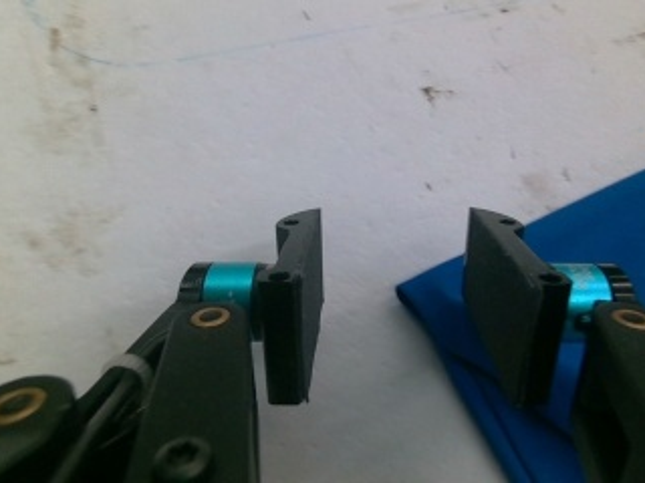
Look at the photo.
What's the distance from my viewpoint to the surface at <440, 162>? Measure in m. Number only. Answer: 0.147
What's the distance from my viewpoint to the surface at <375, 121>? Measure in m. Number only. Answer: 0.152
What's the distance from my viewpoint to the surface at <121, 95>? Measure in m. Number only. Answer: 0.142
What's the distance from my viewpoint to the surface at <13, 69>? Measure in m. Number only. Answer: 0.141
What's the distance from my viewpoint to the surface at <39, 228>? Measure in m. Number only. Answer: 0.118
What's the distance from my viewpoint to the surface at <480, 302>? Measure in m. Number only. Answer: 0.093
